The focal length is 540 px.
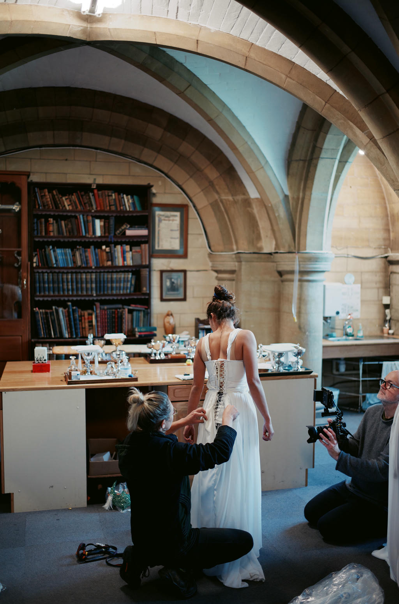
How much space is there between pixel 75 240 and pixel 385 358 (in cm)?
433

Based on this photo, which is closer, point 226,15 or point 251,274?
point 226,15

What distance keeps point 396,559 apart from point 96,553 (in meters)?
1.77

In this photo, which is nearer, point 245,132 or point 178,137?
point 245,132

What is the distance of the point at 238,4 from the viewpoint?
421 centimetres

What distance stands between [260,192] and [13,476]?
3.85m

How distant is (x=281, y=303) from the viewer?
6531 millimetres

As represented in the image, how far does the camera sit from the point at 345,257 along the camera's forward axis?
24.7ft

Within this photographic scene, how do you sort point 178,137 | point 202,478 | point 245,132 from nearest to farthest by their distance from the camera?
point 202,478 → point 245,132 → point 178,137

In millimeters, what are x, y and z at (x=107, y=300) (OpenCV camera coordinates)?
(-1200, -23, 7043)

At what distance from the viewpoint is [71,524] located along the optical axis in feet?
12.4

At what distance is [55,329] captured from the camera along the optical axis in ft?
21.9

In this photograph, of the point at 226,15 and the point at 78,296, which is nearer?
the point at 226,15

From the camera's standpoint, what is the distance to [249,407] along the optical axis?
331cm

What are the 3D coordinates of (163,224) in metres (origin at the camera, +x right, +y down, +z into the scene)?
(-0.48, -1.03, 7.18)

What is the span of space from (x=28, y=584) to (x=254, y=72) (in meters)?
3.98

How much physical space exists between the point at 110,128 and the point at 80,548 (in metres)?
5.07

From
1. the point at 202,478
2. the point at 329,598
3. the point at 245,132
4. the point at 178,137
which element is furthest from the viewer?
the point at 178,137

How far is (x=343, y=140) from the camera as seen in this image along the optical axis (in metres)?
5.66

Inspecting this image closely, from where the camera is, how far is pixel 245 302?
680 centimetres

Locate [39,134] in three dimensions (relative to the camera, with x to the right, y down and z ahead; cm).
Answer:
(-196, -206, 665)

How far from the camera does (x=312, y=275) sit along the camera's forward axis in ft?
20.2

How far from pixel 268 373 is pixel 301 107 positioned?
2.77 meters
